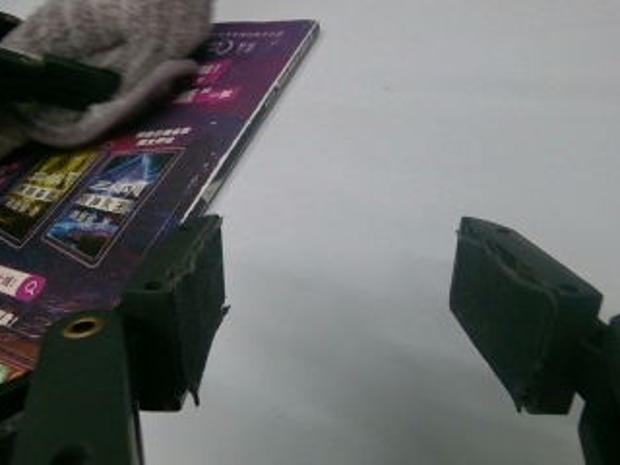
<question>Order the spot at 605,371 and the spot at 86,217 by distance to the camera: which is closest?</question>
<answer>spot at 605,371</answer>
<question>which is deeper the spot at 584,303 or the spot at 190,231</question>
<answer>spot at 190,231</answer>
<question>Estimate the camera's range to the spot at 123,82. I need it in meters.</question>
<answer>0.216</answer>
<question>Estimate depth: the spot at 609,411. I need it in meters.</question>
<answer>0.062</answer>
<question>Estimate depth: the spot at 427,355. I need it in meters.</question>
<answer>0.122</answer>
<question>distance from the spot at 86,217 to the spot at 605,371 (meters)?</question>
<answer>0.187</answer>
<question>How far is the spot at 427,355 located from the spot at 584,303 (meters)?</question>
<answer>0.061</answer>
